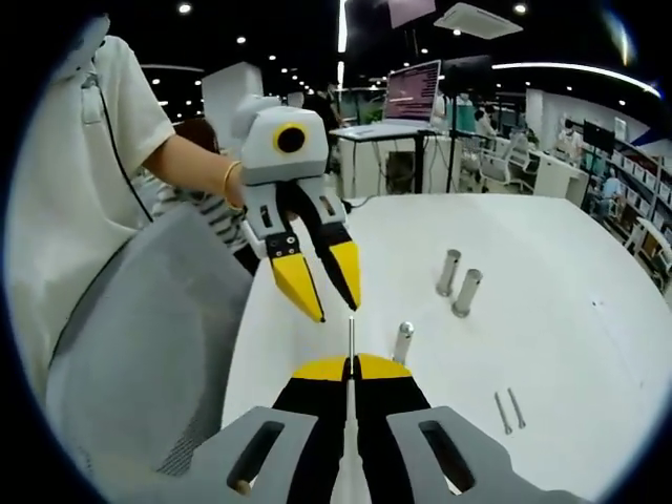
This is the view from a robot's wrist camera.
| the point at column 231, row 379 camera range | 19.8 cm |
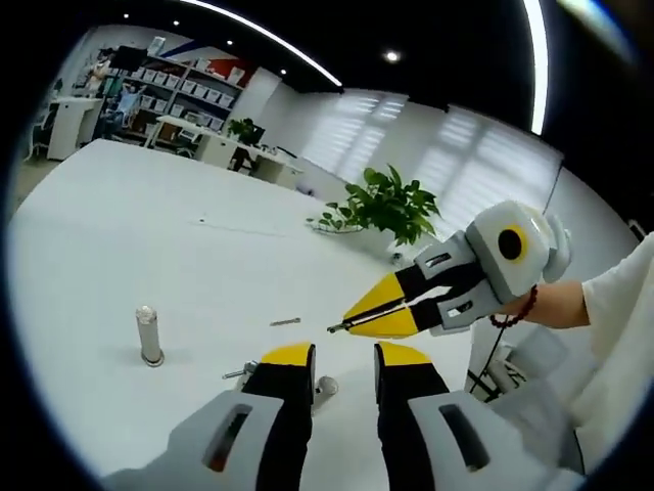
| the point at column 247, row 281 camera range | 32.7 cm |
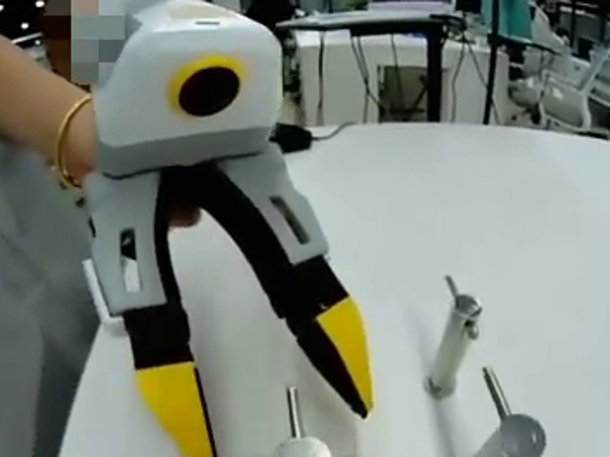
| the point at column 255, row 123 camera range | 15.0 cm |
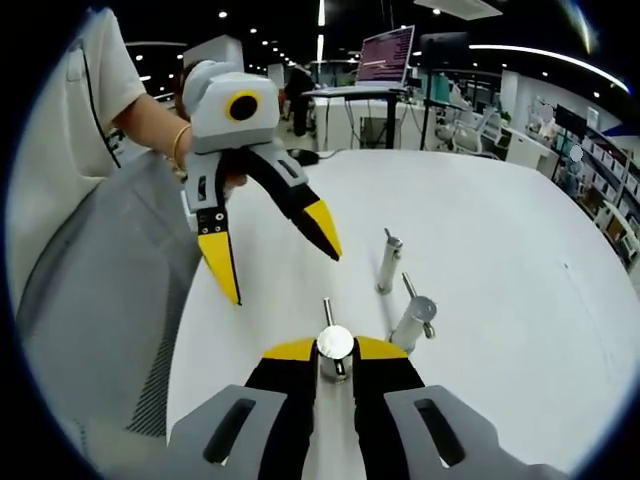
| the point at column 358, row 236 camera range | 27.2 cm |
